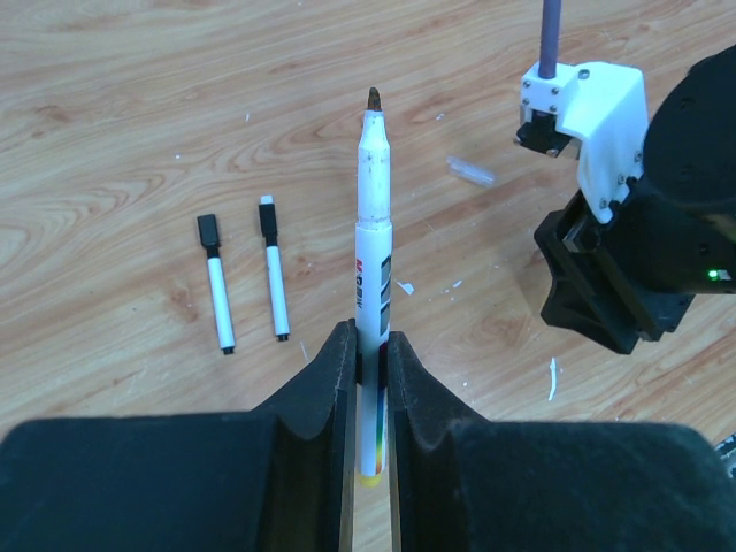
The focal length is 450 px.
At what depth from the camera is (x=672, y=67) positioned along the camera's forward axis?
45.5 cm

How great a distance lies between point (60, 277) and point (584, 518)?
14.71 inches

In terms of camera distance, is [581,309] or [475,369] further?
[475,369]

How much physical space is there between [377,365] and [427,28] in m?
0.389

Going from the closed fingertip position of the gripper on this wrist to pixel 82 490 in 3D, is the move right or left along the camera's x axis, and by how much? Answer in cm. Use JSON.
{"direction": "left", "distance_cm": 1.9}

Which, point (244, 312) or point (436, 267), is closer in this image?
point (244, 312)

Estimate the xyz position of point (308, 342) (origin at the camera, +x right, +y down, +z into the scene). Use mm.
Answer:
(-49, 46, 334)

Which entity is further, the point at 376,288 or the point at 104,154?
the point at 104,154

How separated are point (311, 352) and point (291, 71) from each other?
24.0 cm

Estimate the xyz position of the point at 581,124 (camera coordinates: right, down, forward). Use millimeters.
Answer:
(97, -73, 210)

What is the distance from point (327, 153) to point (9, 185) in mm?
236

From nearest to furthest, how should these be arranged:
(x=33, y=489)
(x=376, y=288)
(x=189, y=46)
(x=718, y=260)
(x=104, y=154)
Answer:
1. (x=33, y=489)
2. (x=376, y=288)
3. (x=718, y=260)
4. (x=104, y=154)
5. (x=189, y=46)

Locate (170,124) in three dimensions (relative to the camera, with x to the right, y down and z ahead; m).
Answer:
(-0.163, -0.124, 0.356)

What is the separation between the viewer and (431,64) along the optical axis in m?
0.409

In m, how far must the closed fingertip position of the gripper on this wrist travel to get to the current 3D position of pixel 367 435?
0.032

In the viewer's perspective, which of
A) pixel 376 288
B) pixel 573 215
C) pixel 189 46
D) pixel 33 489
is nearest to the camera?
pixel 33 489

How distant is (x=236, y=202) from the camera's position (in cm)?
35.0

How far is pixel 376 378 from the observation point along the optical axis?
135 mm

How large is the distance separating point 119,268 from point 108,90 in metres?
0.149

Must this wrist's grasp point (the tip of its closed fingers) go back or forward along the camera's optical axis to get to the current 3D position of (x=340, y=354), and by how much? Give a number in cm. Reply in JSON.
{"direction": "back", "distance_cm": 3.5}

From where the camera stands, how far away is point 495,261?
1.222 feet

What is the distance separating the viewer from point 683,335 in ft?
1.260

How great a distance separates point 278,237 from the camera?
34.9cm

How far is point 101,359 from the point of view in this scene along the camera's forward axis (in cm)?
30.8

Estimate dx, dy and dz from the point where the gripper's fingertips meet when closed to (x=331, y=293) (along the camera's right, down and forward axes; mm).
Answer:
(-32, -8, 195)

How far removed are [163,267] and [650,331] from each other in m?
0.324

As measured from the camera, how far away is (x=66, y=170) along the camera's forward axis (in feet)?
1.098
